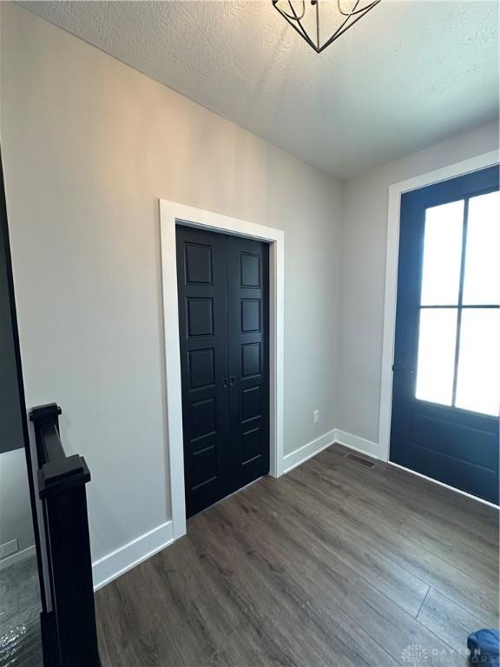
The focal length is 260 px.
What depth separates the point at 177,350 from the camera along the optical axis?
5.30 feet

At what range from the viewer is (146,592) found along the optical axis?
1.37 m

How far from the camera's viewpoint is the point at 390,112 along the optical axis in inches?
67.5

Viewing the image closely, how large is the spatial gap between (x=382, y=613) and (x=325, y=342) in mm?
1915

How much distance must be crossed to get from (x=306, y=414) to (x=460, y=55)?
8.39 ft

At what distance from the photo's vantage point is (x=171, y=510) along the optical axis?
166 cm

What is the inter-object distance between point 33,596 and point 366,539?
1.77 metres

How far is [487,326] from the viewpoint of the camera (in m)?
1.91

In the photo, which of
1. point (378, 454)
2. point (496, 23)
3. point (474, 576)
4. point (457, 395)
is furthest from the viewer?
point (378, 454)

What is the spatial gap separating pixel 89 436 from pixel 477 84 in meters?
2.89

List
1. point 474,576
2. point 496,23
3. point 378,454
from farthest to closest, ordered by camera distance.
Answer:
point 378,454
point 474,576
point 496,23

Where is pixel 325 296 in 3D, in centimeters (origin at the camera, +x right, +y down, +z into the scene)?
(76, -37, 265)

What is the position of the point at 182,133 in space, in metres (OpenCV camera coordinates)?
(-0.40, -1.18, 1.56)

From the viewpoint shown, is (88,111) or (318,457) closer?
(88,111)

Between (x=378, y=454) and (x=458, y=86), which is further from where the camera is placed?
(x=378, y=454)

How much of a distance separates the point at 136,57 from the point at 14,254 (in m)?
1.14

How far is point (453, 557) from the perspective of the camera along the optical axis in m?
1.56

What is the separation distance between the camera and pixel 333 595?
1350 millimetres

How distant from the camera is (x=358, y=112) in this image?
1712mm

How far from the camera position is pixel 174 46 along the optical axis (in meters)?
1.26

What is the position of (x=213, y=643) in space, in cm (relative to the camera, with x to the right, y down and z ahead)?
(-16, 136, 116)

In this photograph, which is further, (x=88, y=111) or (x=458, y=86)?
(x=458, y=86)

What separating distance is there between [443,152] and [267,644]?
3.23 meters
